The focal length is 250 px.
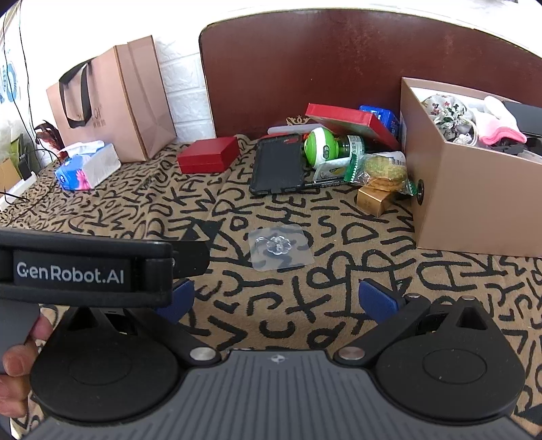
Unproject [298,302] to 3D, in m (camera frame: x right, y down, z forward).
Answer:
(0.017, 0.066, 0.197)

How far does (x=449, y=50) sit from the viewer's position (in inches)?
10.83

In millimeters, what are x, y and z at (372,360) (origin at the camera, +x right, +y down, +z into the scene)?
(25, 37, 56)

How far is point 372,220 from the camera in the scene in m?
0.266

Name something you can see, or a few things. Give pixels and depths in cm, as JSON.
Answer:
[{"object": "snack packet", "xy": [381, 171], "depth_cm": 26.1}, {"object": "red box", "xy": [208, 154], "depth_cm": 36.0}, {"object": "brown cardboard box", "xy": [467, 199], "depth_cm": 17.4}, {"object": "paper bag", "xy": [115, 101], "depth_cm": 38.0}, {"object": "green-capped bottle", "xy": [327, 148], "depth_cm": 31.6}, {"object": "black phone case", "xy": [278, 163], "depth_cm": 35.0}]

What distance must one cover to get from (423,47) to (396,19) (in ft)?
0.215

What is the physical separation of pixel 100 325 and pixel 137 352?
0.066ft

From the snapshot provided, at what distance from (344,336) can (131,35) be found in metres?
0.685

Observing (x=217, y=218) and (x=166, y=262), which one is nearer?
(x=166, y=262)

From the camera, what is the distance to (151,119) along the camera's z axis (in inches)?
17.88

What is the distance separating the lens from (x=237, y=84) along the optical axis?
430 mm

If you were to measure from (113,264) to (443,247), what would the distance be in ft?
0.874

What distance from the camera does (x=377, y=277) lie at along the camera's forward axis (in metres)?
0.206

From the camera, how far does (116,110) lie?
393mm

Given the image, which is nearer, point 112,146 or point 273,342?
point 273,342

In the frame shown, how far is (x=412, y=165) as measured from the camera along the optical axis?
278mm

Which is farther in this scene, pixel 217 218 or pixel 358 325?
pixel 217 218

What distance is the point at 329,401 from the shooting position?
0.041 meters
